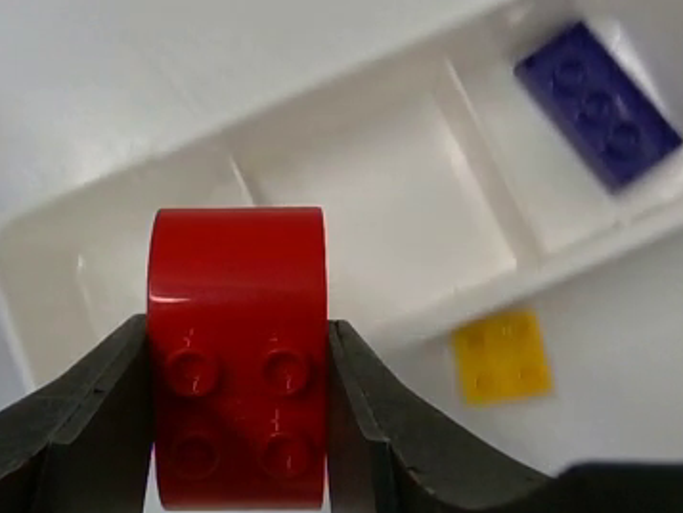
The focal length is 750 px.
measured depth of the spot at pixel <421, 422> (millimetres) ... 93
the spot at pixel <425, 301> camera depth (millimetres) ... 303
Distance (the spot at pixel <310, 242>, the spot at pixel <102, 18>) (millimetres) ... 241
more remote of the spot at pixel <630, 487> and the spot at pixel <310, 242> ... spot at pixel <310, 242>
lens-to-spot at pixel <102, 18> distance (millimetres) ... 326
